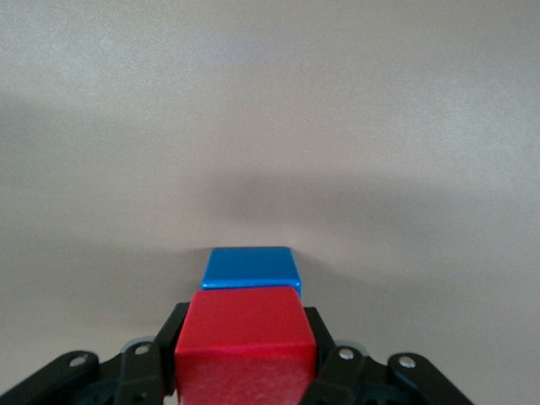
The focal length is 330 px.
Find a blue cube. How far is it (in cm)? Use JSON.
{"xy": [251, 268], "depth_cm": 17.3}
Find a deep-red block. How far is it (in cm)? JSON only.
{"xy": [245, 346], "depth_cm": 11.9}
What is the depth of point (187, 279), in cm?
20.6
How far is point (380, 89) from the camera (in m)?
0.189
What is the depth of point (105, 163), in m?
0.187
